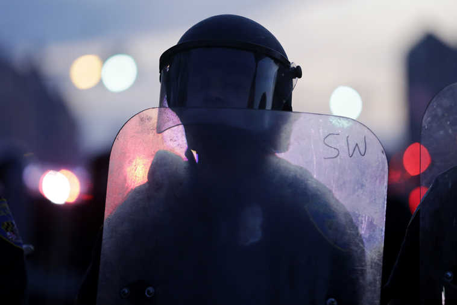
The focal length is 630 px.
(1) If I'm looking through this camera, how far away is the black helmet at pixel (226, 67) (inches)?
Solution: around 55.8in
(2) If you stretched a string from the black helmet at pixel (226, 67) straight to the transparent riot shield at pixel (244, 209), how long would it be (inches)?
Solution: around 17.6in
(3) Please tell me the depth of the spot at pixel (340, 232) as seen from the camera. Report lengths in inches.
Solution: around 41.9in
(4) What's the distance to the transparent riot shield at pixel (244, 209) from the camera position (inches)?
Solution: around 42.4in
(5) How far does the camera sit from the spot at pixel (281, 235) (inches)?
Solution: around 42.0in
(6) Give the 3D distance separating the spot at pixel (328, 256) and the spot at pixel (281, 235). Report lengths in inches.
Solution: around 3.4in
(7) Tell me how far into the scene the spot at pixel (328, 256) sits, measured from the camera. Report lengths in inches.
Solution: around 41.7in
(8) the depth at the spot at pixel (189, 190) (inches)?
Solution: around 43.2in
